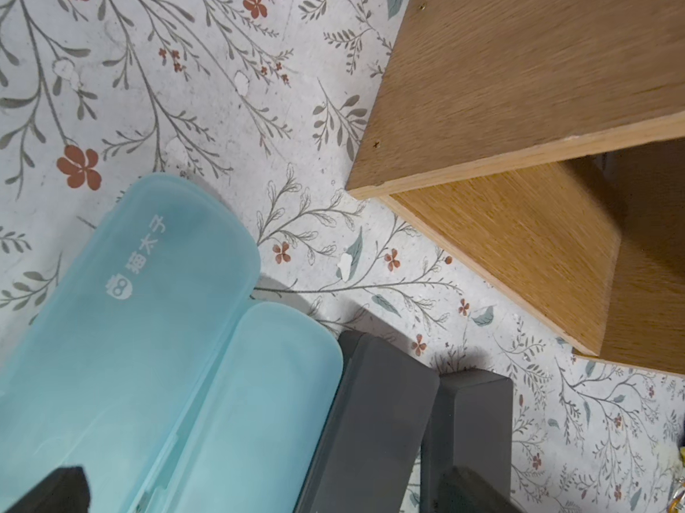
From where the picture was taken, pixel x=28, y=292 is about 5.6 inches away.
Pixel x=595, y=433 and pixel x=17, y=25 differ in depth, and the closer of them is pixel x=17, y=25.
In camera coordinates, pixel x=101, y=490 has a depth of 6.1 inches.
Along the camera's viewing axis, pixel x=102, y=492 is 6.1 inches out.
